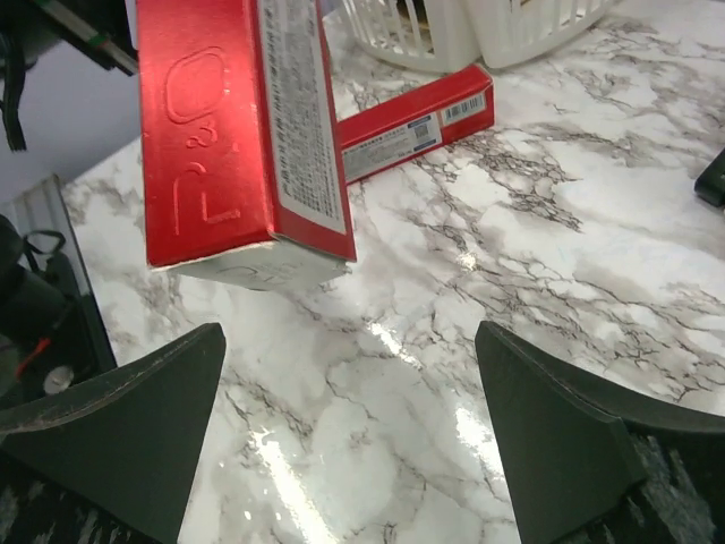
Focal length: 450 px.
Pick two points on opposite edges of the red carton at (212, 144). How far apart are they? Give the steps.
Actual size ≈ 6.0 cm
Opposite edges: (142, 147), (336, 139)
Size in pixels = √((336 − 142)² + (147 − 139)²) = 194 px
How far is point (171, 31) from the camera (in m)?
0.129
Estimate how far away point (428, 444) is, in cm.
29.4
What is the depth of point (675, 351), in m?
0.283
